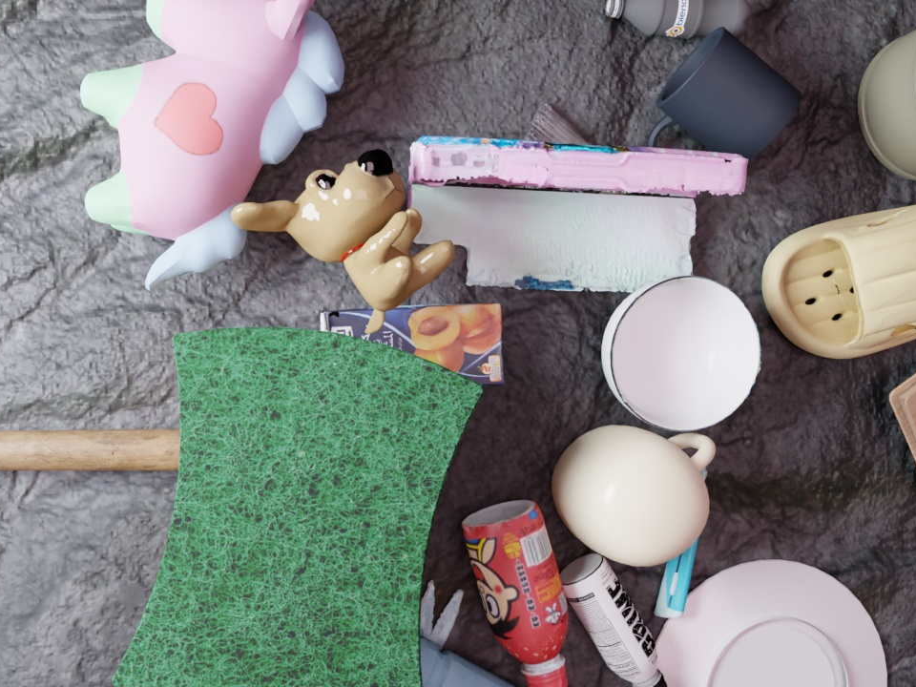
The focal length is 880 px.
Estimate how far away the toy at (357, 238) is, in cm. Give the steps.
Endpoints: (252, 201), (370, 333)
Physical span ~ 11.8 cm
Span in the image = sqrt((370 - 252)**2 + (333 - 201)**2) = 177 px
Distance from the camera = focal length * physical span / span in the image = 880 * 11.8 / 177 = 58.7 cm
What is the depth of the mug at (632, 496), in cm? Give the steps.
Endpoints: (552, 495), (709, 496)
Physical span ~ 11.4 cm
Span in the image = sqrt((709 - 552)**2 + (496 - 495)**2) = 157 px
Distance from the camera = focal length * physical span / span in the image = 880 * 11.4 / 157 = 63.9 cm
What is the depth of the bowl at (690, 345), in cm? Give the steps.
Endpoints: (600, 352), (761, 352)
Physical span ~ 12.0 cm
Span in the image = 761 - 600 = 161 px
Distance from the camera = focal length * physical span / span in the image = 880 * 12.0 / 161 = 65.6 cm
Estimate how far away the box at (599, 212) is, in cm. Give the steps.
Endpoints: (408, 172), (743, 191)
Physical span ~ 24.2 cm
Span in the image = sqrt((743 - 408)**2 + (191 - 172)**2) = 336 px
Distance from the camera = focal length * physical span / span in the image = 880 * 24.2 / 336 = 63.4 cm
